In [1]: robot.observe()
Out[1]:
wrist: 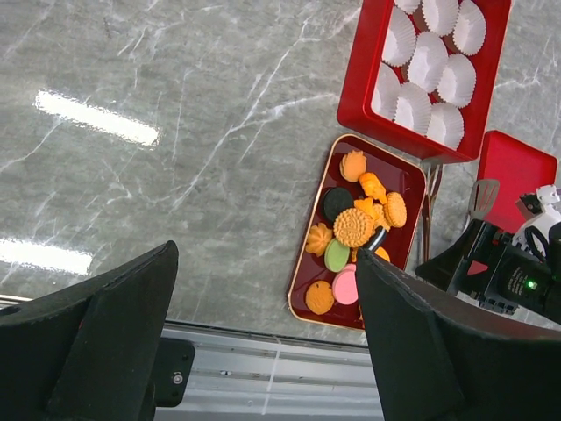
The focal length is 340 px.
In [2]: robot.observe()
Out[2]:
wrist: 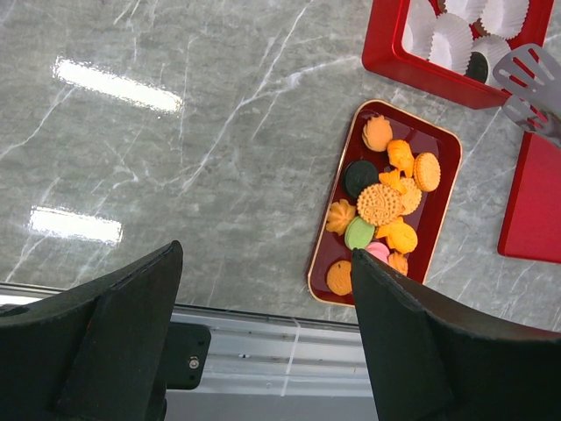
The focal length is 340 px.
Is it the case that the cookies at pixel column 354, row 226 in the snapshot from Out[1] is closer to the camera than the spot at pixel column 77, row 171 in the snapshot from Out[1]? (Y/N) N
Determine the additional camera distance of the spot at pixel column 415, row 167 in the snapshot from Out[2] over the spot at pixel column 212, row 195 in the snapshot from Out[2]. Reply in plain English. The spot at pixel column 415, row 167 in the snapshot from Out[2] is farther from the camera than the spot at pixel column 212, row 195 in the snapshot from Out[2] by 6.0 centimetres.
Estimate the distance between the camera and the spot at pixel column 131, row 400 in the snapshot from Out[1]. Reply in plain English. Seen from the camera, the spot at pixel column 131, row 400 in the snapshot from Out[1] lies at a depth of 10.6 centimetres.
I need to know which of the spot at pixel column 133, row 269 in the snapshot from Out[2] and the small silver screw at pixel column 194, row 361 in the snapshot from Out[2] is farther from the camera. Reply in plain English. Comparing how far the spot at pixel column 133, row 269 in the snapshot from Out[2] and the small silver screw at pixel column 194, row 361 in the snapshot from Out[2] are from the camera, the farther is the small silver screw at pixel column 194, row 361 in the snapshot from Out[2].
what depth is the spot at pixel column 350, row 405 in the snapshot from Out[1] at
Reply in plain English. The spot at pixel column 350, row 405 in the snapshot from Out[1] sits 47.6 centimetres from the camera.
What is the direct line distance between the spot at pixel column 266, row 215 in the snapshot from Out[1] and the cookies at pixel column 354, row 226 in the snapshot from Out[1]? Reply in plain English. The direct distance between the spot at pixel column 266, row 215 in the snapshot from Out[1] and the cookies at pixel column 354, row 226 in the snapshot from Out[1] works out to 10.7 centimetres.
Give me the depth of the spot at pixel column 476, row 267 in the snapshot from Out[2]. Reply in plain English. The spot at pixel column 476, row 267 in the snapshot from Out[2] lies at roughly 50.3 centimetres from the camera.
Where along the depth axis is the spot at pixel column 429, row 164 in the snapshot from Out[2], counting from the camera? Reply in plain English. Relative to the camera, the spot at pixel column 429, row 164 in the snapshot from Out[2] sits at a depth of 42.2 centimetres.
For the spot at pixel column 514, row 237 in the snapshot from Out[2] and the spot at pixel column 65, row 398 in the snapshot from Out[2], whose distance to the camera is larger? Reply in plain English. As for the spot at pixel column 514, row 237 in the snapshot from Out[2] and the spot at pixel column 65, row 398 in the snapshot from Out[2], the farther away is the spot at pixel column 514, row 237 in the snapshot from Out[2].
